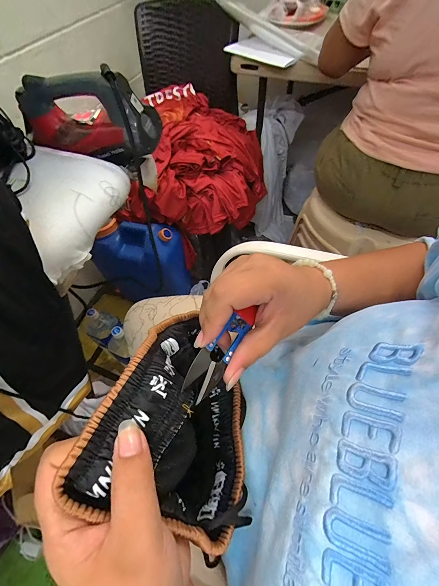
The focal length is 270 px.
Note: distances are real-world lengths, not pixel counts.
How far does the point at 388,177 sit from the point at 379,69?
0.227 meters

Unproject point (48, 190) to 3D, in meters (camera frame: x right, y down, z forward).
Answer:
(-0.268, -0.161, 0.424)

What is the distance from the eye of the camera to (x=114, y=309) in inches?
47.29

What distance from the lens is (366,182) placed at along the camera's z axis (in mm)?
587

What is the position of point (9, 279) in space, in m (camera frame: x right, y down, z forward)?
(-0.244, -0.016, 0.315)

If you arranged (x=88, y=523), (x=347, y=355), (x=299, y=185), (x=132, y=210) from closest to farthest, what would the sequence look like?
(x=88, y=523), (x=347, y=355), (x=132, y=210), (x=299, y=185)

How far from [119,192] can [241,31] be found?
761 mm

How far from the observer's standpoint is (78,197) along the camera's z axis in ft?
1.397

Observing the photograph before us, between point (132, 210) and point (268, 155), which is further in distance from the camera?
point (268, 155)

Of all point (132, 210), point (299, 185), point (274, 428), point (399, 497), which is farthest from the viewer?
point (299, 185)

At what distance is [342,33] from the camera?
547 mm

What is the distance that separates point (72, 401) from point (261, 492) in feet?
1.126

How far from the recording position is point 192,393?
0.185 m

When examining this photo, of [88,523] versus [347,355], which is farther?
[347,355]

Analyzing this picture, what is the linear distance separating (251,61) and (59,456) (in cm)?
100.3

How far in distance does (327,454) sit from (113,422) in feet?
0.407

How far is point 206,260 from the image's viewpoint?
3.771 feet

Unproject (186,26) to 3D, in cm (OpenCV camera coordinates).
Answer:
(-10.8, -88.1, 89.7)

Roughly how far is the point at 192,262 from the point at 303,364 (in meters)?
0.882

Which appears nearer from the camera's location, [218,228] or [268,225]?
[218,228]

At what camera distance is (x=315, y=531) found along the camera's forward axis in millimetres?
135

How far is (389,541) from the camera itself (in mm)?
121

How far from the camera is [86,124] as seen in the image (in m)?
0.502
